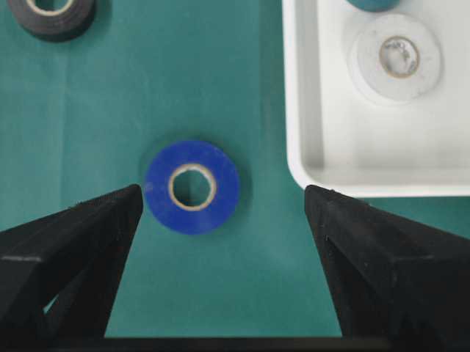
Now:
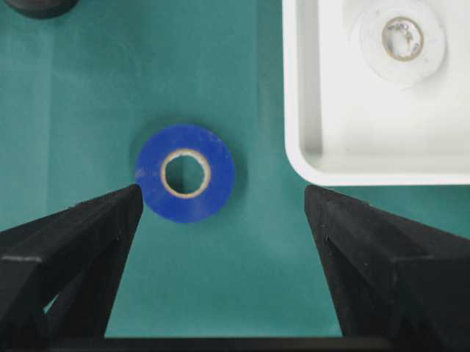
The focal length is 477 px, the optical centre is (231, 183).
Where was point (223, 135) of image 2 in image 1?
[228, 150]
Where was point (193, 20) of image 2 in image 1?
[199, 42]
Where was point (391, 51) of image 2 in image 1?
[388, 69]
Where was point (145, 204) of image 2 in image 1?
[152, 215]
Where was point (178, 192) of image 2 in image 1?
[185, 205]
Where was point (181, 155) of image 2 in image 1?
[187, 170]
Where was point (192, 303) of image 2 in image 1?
[199, 313]
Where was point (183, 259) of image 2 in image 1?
[190, 270]
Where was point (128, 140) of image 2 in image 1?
[137, 156]
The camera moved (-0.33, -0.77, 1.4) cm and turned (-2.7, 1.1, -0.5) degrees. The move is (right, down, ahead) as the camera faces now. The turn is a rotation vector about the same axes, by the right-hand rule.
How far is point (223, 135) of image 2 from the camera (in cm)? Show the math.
Match in image 1: (228, 150)
Lens distortion: small
Corrected for the turn = (228, 150) rotated by (2.7, -1.1, 0.5) degrees = (219, 127)
Disparity in y = 127 - 135 = -8 px, too small to triangulate
Depth by eye ≈ 37.7 cm
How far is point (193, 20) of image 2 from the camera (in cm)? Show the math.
Match in image 1: (199, 42)
Lens distortion: small
Corrected for the turn = (199, 42) rotated by (2.7, -1.1, 0.5) degrees = (191, 17)
Disparity in y = 17 - 20 = -3 px, too small to triangulate
Depth by eye ≈ 38.0 cm
